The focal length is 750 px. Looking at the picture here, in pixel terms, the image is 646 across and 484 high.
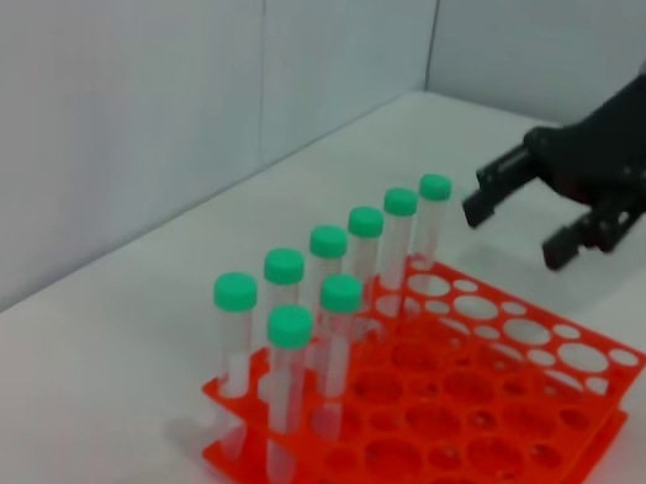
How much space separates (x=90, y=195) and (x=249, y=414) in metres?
0.275

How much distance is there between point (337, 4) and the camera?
77.5 cm

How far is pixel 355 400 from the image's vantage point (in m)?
0.395

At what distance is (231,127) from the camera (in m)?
0.689

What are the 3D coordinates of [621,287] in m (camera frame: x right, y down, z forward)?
(0.245, 0.037, 0.617)

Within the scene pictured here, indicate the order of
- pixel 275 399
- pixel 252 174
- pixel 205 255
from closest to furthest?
1. pixel 275 399
2. pixel 205 255
3. pixel 252 174

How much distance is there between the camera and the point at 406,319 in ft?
1.557

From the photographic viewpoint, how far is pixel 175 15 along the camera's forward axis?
1.902 ft

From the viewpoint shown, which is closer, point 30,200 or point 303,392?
point 303,392

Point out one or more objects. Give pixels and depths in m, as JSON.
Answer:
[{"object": "rack", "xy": [629, 361], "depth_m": 0.466}, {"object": "tubes", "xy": [343, 296], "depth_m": 0.364}]

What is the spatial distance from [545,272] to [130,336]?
33.9 cm

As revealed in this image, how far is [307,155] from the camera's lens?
31.55 inches

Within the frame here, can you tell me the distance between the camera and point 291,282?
367mm

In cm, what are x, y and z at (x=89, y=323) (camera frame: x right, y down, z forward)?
(-15.8, 5.5, 51.5)

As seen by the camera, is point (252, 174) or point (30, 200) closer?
point (30, 200)

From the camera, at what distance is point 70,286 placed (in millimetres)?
551

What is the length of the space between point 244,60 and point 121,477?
39.7 cm

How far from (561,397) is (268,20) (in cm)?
43.2
